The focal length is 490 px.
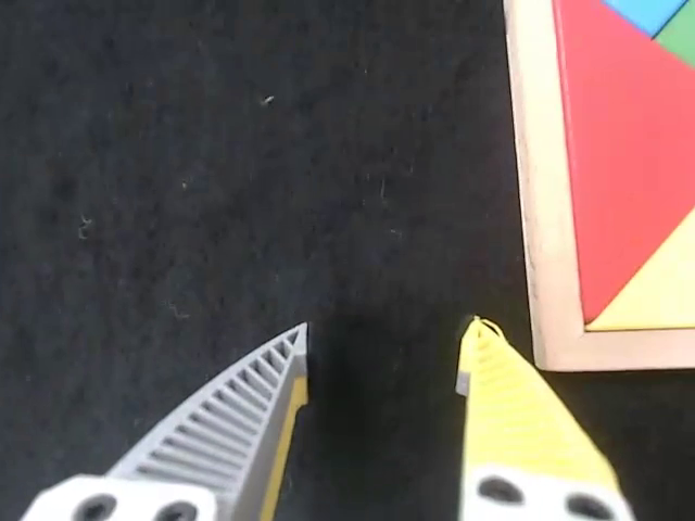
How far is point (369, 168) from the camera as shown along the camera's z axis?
0.14 metres

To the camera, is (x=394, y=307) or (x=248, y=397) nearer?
(x=248, y=397)

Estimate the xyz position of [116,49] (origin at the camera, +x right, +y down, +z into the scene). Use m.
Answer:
(-0.066, -0.062, 0.149)

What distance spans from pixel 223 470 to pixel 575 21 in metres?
0.14

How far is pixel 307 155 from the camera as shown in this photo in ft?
0.47

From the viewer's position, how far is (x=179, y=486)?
0.239 ft

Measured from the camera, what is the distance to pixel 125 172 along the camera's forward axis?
0.15 m

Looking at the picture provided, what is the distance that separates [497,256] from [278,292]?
6.3 centimetres

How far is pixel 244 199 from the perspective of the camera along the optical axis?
0.470ft

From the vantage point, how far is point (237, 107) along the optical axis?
145 mm

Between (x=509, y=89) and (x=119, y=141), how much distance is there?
0.12m

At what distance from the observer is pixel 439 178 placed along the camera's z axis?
14.1 cm

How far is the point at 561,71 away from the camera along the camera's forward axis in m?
0.13

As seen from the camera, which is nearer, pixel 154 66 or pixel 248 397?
pixel 248 397

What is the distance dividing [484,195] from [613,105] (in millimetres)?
39

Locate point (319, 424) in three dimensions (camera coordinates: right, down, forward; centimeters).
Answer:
(-0.4, 4.7, 13.8)

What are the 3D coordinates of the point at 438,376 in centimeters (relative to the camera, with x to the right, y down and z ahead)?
(2.8, 3.4, 13.7)

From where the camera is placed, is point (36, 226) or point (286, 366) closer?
point (286, 366)

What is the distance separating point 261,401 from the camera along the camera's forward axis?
0.10 m
